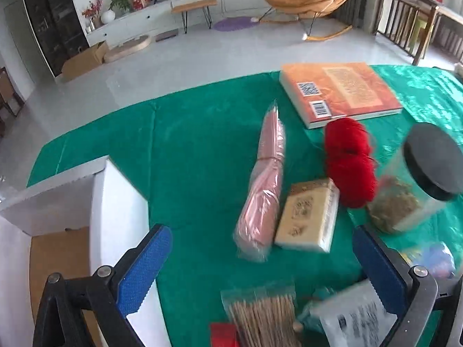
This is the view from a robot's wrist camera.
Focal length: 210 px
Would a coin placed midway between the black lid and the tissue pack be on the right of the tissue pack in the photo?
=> yes
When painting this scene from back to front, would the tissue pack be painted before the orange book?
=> no
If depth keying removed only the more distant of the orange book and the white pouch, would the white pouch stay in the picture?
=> yes
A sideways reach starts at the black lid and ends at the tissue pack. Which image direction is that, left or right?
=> left
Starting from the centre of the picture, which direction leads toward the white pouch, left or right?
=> right
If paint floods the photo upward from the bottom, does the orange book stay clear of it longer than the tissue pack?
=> yes
